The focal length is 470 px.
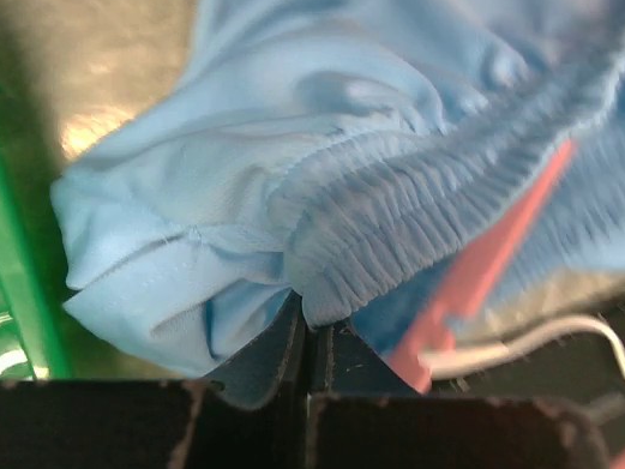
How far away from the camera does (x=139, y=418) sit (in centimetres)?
3.3

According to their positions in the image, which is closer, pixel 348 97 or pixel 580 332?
pixel 348 97

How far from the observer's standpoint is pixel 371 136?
18.1cm

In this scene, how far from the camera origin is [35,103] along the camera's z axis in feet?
0.74

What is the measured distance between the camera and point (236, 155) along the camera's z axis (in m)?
0.18

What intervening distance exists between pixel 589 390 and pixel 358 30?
29.5cm

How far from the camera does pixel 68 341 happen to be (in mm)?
235

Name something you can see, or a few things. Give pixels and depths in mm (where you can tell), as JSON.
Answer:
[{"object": "pink bar", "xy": [484, 268]}, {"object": "shorts", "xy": [317, 100], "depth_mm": 207}]

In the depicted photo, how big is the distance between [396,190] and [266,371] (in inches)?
3.55

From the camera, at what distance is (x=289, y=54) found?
215 millimetres

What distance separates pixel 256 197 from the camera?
0.18 meters

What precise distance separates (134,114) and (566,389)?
0.33 meters

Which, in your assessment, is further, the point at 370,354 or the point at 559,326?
the point at 559,326

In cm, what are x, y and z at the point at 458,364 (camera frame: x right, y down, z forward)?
(9.5, 8.4, 29.7)

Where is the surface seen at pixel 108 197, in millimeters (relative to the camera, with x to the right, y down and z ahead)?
(-84, -15, 198)

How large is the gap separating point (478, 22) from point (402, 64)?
5.2 centimetres

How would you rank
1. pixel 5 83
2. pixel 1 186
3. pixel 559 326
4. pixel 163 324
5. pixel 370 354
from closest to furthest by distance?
pixel 370 354 < pixel 1 186 < pixel 163 324 < pixel 5 83 < pixel 559 326

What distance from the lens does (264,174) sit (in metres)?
0.18
